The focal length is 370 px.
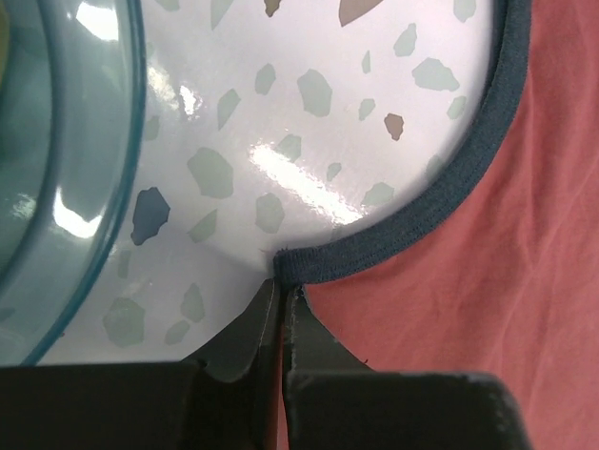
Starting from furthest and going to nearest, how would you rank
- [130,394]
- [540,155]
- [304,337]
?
[540,155] > [304,337] > [130,394]

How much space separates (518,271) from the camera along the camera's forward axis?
172mm

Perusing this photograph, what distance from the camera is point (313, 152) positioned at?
0.15m

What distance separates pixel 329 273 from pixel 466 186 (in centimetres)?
7.2

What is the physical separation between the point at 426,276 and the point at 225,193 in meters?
0.10

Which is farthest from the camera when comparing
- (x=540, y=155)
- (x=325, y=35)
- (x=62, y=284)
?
(x=540, y=155)

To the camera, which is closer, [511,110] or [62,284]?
[62,284]

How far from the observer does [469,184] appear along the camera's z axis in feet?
0.53

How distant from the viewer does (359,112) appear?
0.15 meters

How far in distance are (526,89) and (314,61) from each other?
98 millimetres

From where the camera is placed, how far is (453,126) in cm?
16.1

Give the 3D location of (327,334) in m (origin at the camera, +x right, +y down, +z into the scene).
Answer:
(0.007, 0.027, 0.092)

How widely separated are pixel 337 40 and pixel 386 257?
0.09 m

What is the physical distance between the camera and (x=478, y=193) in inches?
6.55

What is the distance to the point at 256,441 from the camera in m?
0.06

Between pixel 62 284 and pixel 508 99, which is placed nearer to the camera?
pixel 62 284

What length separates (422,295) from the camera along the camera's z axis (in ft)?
0.55

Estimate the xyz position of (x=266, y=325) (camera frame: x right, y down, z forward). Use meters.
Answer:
(-0.009, 0.026, 0.097)

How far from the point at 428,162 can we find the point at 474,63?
4.7 cm

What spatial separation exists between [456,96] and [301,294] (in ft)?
0.36

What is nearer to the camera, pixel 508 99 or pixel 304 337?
pixel 304 337

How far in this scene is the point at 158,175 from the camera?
0.445 ft

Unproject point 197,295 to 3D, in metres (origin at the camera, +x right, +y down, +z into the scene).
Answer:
(-0.040, 0.027, 0.145)
